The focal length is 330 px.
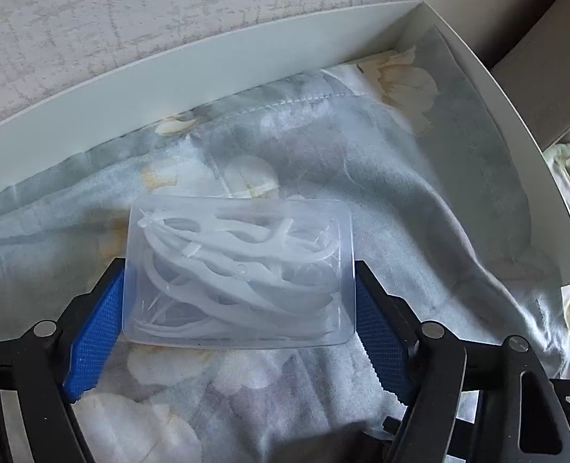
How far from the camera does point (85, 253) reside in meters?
0.121

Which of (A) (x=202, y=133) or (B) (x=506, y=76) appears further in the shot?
(B) (x=506, y=76)

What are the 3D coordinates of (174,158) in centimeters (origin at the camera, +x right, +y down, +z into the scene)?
(-5.0, -3.3, 13.9)

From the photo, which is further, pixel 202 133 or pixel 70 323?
pixel 202 133

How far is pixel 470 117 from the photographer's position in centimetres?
17.9

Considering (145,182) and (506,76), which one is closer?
(145,182)

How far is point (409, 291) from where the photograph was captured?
0.494ft

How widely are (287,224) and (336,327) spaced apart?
0.041 meters

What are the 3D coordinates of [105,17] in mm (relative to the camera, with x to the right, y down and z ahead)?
(-75, -90, 101)

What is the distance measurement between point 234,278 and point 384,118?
128 mm

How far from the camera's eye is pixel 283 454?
118mm

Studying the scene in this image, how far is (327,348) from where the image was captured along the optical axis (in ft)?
0.442

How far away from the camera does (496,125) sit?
17.8 centimetres

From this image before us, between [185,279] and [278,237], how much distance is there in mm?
36

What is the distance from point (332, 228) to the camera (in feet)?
0.407

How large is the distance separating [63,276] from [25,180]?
5.6 cm

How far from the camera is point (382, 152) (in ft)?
0.547
